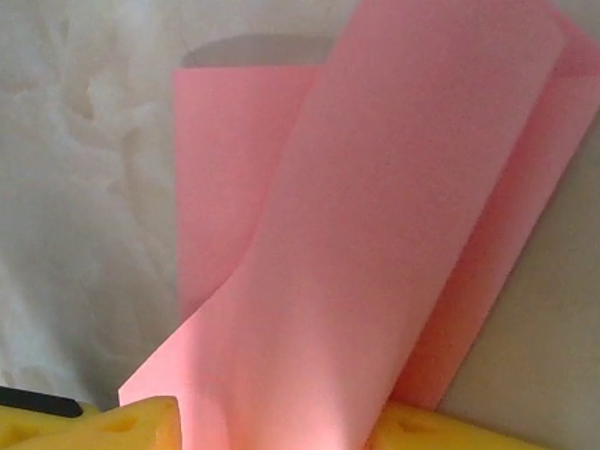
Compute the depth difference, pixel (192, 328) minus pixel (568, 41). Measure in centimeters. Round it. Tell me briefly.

Looks like 5 cm.

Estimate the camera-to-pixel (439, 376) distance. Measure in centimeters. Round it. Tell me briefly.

Pixel (439, 376) sits about 8 cm away.

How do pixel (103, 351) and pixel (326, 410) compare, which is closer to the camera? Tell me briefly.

Pixel (326, 410), by the look of it.

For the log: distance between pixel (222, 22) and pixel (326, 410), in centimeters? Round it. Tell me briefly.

It comes to 7 cm.

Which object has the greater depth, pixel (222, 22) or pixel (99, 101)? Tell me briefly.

Pixel (99, 101) is deeper.

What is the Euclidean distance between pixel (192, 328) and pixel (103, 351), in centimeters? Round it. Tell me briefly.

They're about 4 cm apart.

